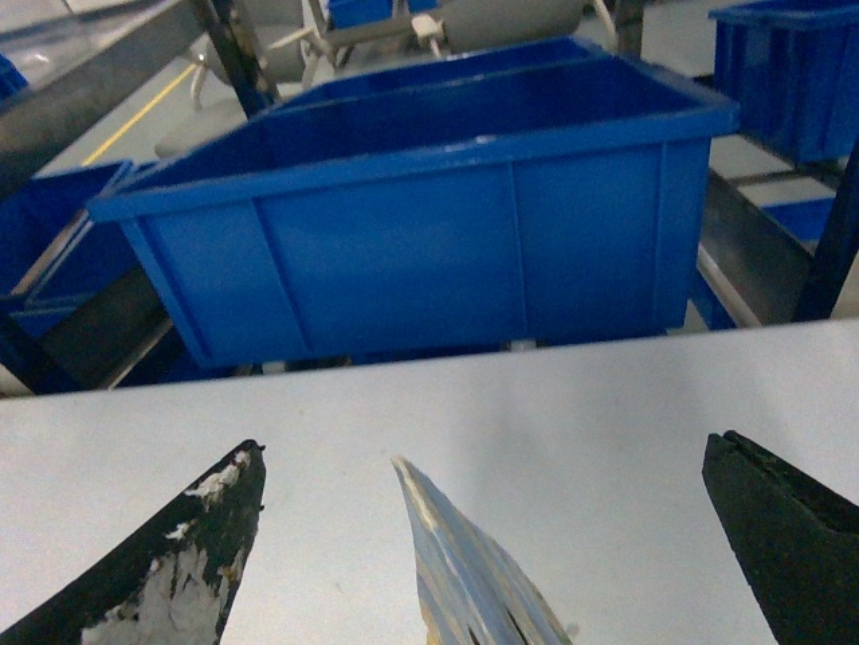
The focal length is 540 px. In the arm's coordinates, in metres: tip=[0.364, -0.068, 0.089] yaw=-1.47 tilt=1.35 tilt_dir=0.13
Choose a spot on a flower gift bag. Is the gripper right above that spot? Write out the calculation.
Flower gift bag: at (463, 571)
Spot straight below the gripper: below the image
Offset right in the image ≈ -0.011 m
Offset up in the image ≈ -0.004 m
Image right, in the arm's axes = (cos(yaw), sin(yaw)) = (cos(-1.47), sin(-1.47)) = (0.101, -0.995)
Image up, in the arm's axes = (-sin(yaw), cos(yaw)) = (0.995, 0.101)
Move = offset right × image right + offset up × image up = -0.011 × (0.101, -0.995) + (-0.004) × (0.995, 0.101) = (-0.005, 0.011) m
Goal = tip + move = (0.364, -0.068) + (-0.005, 0.011) = (0.359, -0.057) m
Distance to move = √((-0.005)² + 0.011²) = 0.012 m
Lined up (within 0.02 m)? 0.012 < 0.02, so yes
